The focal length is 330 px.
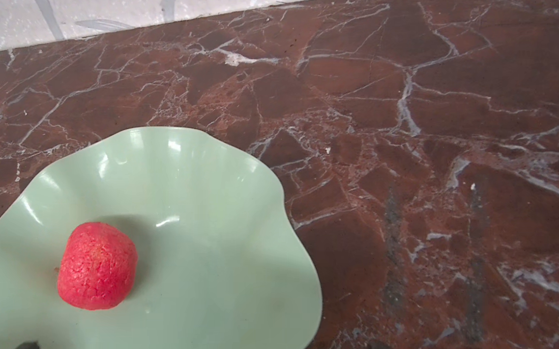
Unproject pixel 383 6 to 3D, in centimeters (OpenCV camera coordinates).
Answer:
(11.2, -18.3, 42.0)

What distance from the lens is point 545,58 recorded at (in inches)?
13.92

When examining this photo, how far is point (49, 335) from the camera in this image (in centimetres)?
19.8

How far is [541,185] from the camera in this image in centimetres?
28.0

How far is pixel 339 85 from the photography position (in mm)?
350

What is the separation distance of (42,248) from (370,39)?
0.374 metres

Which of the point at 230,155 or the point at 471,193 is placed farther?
the point at 471,193

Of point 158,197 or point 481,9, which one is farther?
point 481,9

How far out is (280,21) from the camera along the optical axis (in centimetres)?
42.3

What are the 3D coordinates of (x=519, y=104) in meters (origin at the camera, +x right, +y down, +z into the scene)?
(0.187, -0.054, 0.324)

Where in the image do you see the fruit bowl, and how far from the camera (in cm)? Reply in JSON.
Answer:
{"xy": [222, 231], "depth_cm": 23.5}

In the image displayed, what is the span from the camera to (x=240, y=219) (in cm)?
22.2

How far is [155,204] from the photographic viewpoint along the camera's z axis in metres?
0.251

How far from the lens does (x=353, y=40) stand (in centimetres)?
38.9

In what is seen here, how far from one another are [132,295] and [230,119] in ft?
0.601

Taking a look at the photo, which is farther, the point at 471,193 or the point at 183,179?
the point at 471,193

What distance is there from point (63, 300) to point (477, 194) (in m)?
0.311

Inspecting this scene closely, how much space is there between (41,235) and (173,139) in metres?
0.124
